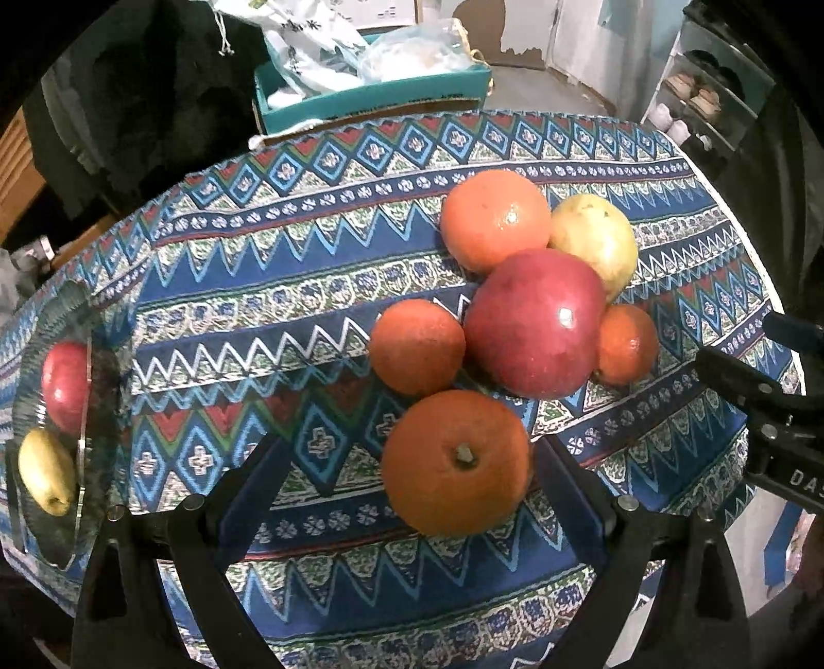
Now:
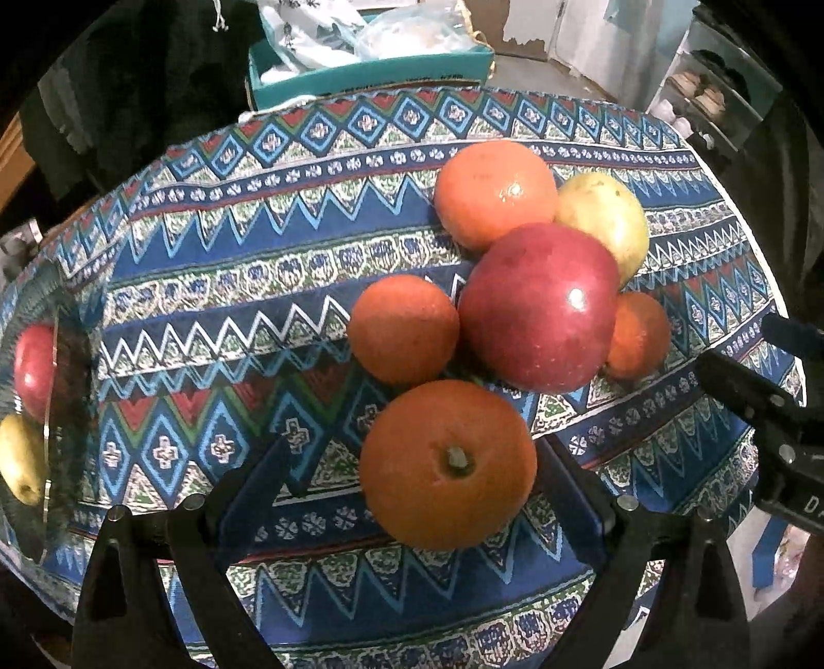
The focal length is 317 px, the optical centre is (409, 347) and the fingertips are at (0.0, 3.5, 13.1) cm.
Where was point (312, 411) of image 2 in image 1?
[337, 421]
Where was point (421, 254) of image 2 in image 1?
[429, 277]
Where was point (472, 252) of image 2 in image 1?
[476, 275]
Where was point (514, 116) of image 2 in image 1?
[512, 139]
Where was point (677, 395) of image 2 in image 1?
[671, 397]
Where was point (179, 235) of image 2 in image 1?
[205, 261]
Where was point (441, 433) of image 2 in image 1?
[450, 436]
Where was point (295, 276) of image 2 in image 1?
[317, 299]
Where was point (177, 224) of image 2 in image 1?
[202, 250]
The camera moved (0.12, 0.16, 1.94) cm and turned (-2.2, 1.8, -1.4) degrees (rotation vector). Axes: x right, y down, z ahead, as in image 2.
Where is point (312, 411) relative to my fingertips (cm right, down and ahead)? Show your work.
Same point in image 1: (337, 421)
Lens distortion: too large to triangulate
Depth ≈ 13.8 cm
Right of the camera ≈ -4.4 cm
Down from the camera ≈ 3.0 cm
Offset = (right, down, depth) − fingertips = (-4.4, 3.0, 13.8) − (0.0, 3.5, 13.1) = (-4.4, -0.5, 0.7) cm
Is that point where the fingertips would close? maybe
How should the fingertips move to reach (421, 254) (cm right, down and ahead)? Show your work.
Same point in image 1: (429, 277)
Lens distortion: too large to triangulate
Depth ≈ 17.2 cm
Right of the camera ≈ 0.6 cm
Down from the camera ≈ -5.2 cm
Offset = (right, down, depth) − fingertips = (0.6, -5.2, 17.2) − (0.0, 3.5, 13.1) = (0.6, -8.7, 4.1) cm
Is that point where the fingertips would close? no
